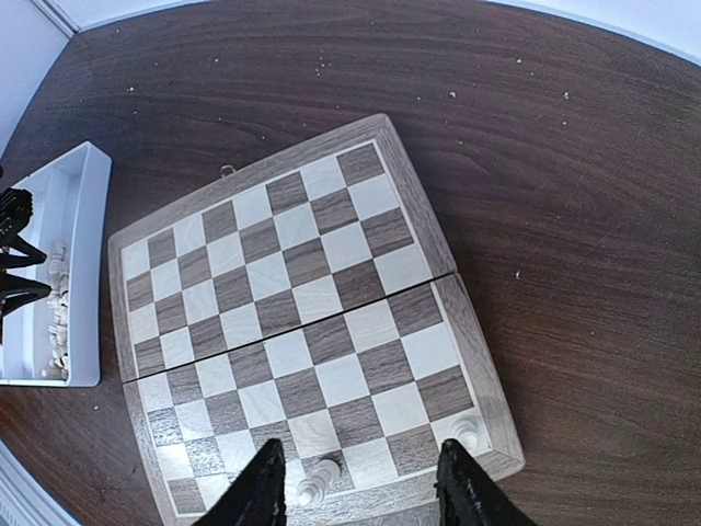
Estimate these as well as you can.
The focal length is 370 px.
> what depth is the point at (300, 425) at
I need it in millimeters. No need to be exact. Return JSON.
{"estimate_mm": 235}
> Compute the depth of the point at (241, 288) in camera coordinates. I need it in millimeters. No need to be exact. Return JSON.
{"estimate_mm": 269}
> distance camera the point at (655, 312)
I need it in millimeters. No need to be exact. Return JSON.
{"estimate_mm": 230}
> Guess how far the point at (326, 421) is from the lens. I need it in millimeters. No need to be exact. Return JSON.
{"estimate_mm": 233}
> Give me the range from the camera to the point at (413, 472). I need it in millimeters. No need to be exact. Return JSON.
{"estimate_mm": 214}
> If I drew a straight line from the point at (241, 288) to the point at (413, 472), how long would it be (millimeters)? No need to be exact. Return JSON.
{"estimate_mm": 179}
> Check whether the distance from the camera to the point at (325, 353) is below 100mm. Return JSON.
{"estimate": false}
